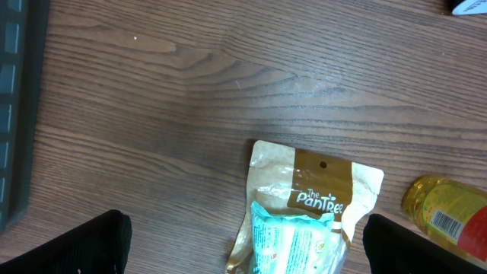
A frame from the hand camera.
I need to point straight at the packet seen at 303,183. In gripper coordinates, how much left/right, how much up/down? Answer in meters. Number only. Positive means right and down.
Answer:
[0.059, 0.075]
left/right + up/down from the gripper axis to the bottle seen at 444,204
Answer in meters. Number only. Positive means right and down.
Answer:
[0.190, 0.087]
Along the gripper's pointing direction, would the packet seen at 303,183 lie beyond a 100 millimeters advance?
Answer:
yep
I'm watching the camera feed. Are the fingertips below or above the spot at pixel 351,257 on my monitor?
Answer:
above
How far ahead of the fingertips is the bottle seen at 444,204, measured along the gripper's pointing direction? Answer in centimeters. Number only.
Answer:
11.0
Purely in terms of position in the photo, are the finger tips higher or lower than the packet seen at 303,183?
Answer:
lower
